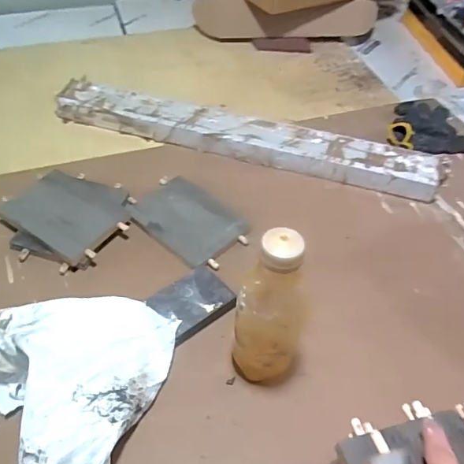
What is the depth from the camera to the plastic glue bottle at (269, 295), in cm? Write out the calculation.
Opposite edges: (279, 227), (264, 382)
Actual size parallel to the image plane: about 16.2 cm
Size in the image = sqrt((279 - 264)^2 + (382 - 227)^2) = 156 px
Focal length: about 460 px
Distance from the camera = focal length * actual size / size in the image = 460 * 16.2 / 156 = 47.8 cm
